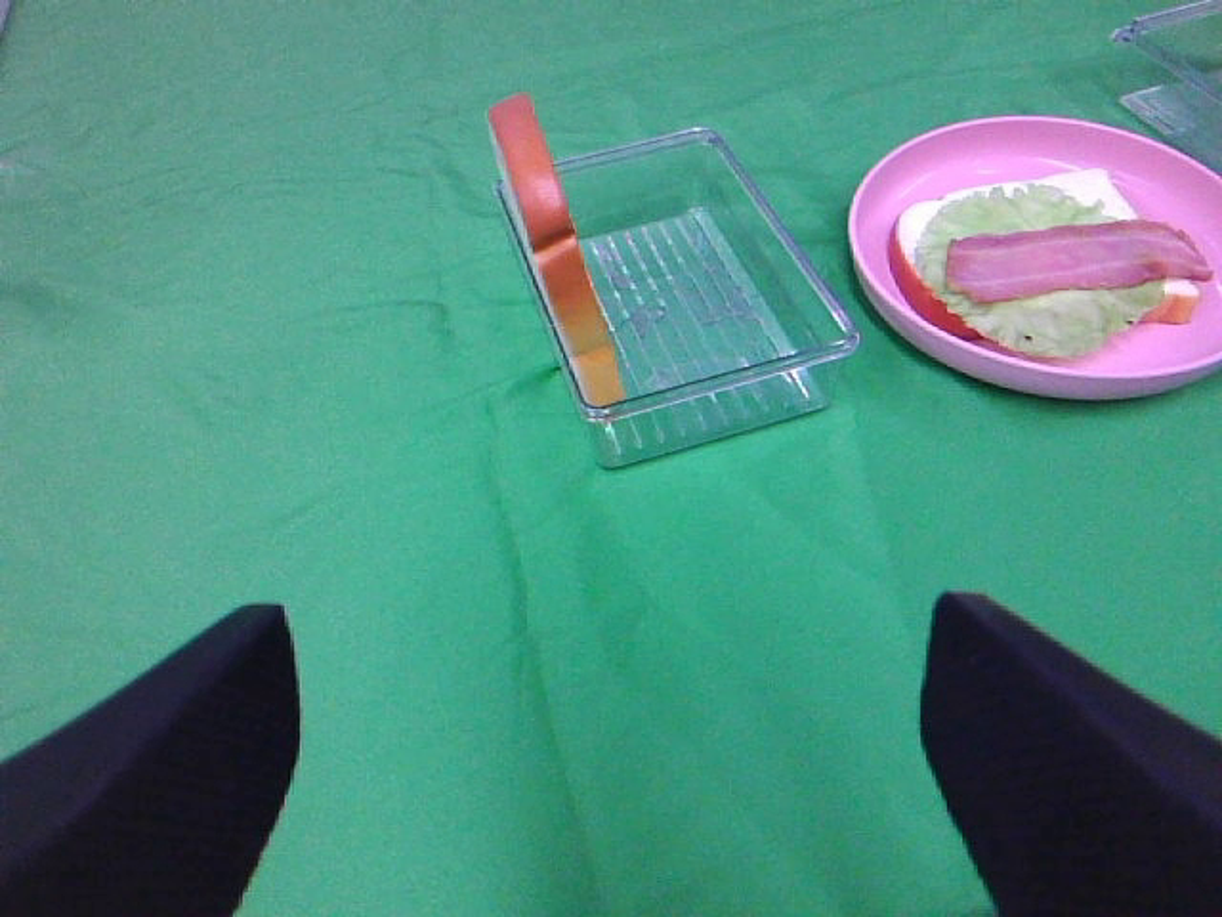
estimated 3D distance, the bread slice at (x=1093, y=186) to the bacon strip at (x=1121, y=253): 79 mm
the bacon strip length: 128 mm
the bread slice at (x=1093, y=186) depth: 533 mm
